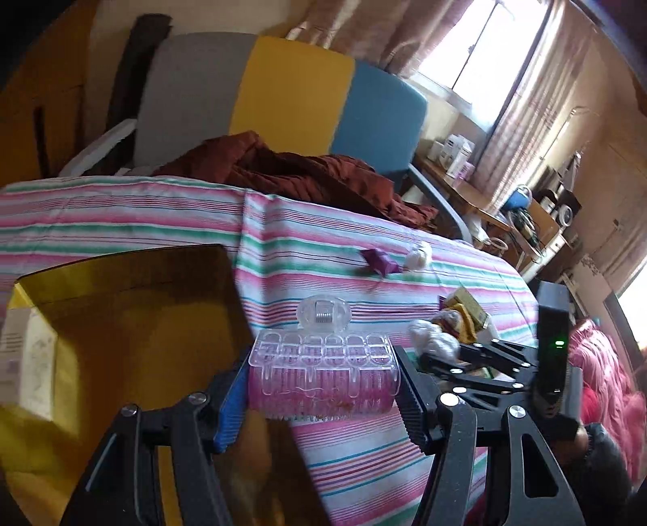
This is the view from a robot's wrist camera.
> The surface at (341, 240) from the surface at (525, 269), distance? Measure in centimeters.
220.1 cm
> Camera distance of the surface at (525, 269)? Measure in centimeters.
167.3 cm
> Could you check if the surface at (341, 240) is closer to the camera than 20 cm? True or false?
false
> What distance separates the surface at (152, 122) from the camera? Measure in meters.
0.593 m
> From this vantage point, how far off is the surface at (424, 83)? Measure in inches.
35.9 in
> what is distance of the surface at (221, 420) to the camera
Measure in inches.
2.7 in
